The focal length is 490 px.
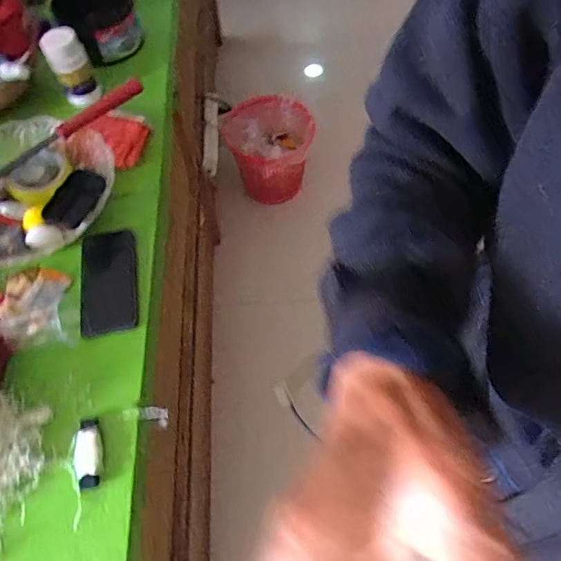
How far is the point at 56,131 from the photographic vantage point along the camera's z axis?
80.6cm

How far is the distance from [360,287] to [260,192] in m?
1.353

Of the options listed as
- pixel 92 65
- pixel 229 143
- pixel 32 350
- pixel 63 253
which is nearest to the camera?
pixel 32 350

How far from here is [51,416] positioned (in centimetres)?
61.7

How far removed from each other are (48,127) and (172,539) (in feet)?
2.434

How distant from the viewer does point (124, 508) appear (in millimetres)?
559

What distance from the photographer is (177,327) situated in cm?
97.5

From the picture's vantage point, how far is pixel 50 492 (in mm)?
569

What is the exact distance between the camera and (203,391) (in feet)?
3.314

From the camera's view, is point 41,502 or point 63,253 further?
point 63,253

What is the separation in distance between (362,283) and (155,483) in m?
0.780

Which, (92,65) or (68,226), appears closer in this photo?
(68,226)

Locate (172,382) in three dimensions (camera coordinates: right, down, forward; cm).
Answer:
(-21.2, 20.0, 95.7)

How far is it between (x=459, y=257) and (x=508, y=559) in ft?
0.488

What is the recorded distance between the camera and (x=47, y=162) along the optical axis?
0.797m

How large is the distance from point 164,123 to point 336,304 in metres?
0.924

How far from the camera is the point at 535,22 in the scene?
22.9 cm

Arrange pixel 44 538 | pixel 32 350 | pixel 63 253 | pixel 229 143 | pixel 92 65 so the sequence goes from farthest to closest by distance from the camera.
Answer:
1. pixel 229 143
2. pixel 92 65
3. pixel 63 253
4. pixel 32 350
5. pixel 44 538

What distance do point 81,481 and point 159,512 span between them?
1.077ft

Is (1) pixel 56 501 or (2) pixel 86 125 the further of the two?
(2) pixel 86 125

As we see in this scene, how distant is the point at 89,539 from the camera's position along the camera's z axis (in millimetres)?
545

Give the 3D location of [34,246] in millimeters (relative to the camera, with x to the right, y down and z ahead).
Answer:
(-362, -50, 717)

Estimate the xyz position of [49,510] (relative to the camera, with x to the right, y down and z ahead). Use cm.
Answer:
(-26.6, 26.6, 56.2)
